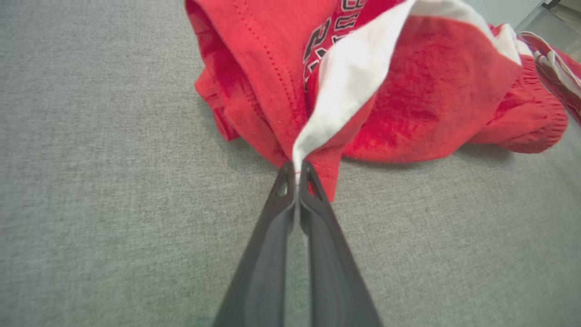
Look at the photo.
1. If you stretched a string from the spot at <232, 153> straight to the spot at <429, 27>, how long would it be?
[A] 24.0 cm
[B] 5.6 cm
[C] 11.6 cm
[C] 11.6 cm
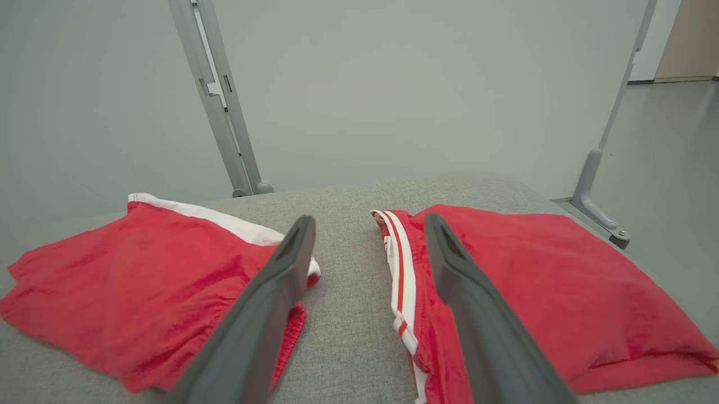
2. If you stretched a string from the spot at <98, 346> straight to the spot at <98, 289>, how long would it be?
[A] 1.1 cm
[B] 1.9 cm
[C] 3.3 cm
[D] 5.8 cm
[D] 5.8 cm
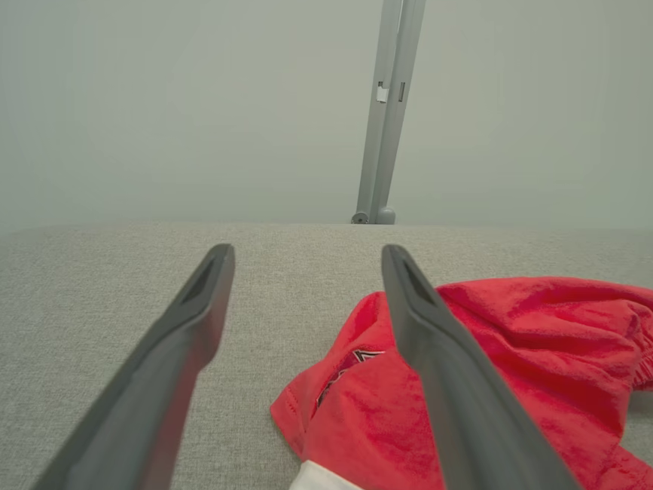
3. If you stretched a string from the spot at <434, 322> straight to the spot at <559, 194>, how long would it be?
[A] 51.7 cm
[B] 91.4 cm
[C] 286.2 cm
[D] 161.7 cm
[B] 91.4 cm
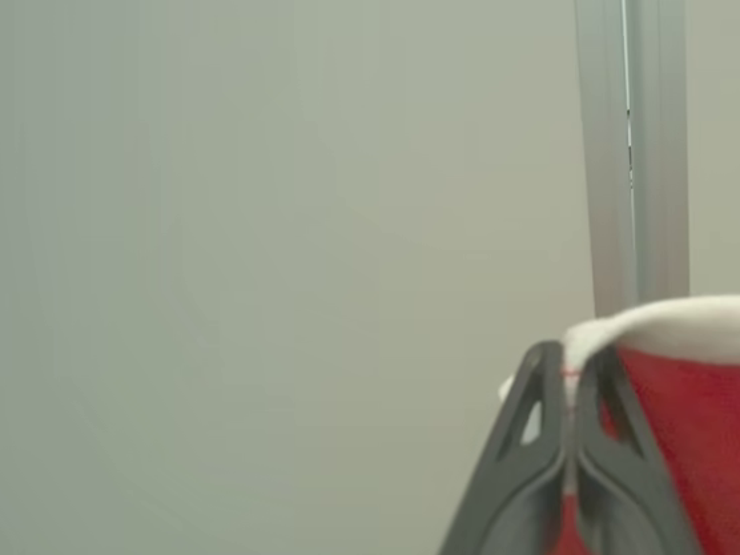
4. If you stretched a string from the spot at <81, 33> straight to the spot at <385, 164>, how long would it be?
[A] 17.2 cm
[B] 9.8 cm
[A] 17.2 cm
